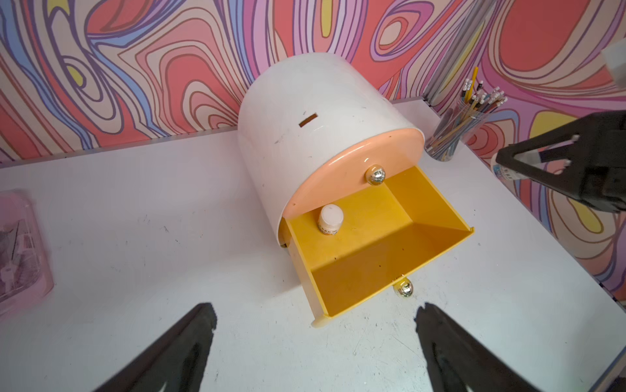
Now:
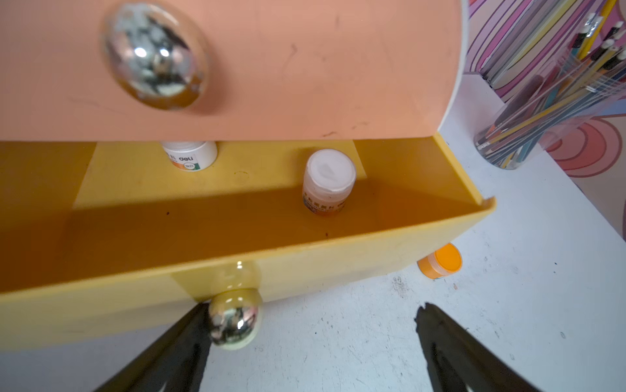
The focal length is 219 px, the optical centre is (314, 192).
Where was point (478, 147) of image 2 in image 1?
[427, 150]
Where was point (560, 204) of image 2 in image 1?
[476, 177]
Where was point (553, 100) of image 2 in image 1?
[458, 122]
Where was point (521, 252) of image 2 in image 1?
[456, 207]
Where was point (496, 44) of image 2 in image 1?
[429, 78]
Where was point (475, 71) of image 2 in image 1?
[419, 96]
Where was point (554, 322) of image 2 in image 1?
[475, 239]
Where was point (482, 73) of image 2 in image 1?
[424, 96]
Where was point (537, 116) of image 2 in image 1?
[453, 130]
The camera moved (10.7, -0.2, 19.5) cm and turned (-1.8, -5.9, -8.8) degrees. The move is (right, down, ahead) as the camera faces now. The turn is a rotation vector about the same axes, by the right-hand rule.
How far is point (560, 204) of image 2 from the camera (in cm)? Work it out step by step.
Same point in image 1: (476, 177)
Lens distortion: small
With the camera's turn undone = (476, 177) rotated by (1.8, 5.9, 8.8) degrees = (515, 198)
Parallax in x = 515 - 560 = -45 px
Pixels from centre = 515 - 314 = 201 px
Depth = (focal length * move right - pixels from centre * move ahead) / parallax = (219 * 10.7 - 201 * 19.5) / (-45) = (2343.3 - 3919.5) / (-45) = -1576.2 / (-45) = 35.0 cm
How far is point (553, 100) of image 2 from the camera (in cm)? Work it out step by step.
Same point in image 1: (458, 122)
Lens distortion: small
With the camera's turn undone = (458, 122) rotated by (1.8, 5.9, 8.8) degrees = (505, 135)
Parallax in x = 505 - 553 = -48 px
Pixels from centre = 505 - 314 = 191 px
Depth = (focal length * move right - pixels from centre * move ahead) / parallax = (219 * 10.7 - 191 * 19.5) / (-48) = (2343.3 - 3724.5) / (-48) = -1381.2 / (-48) = 28.8 cm
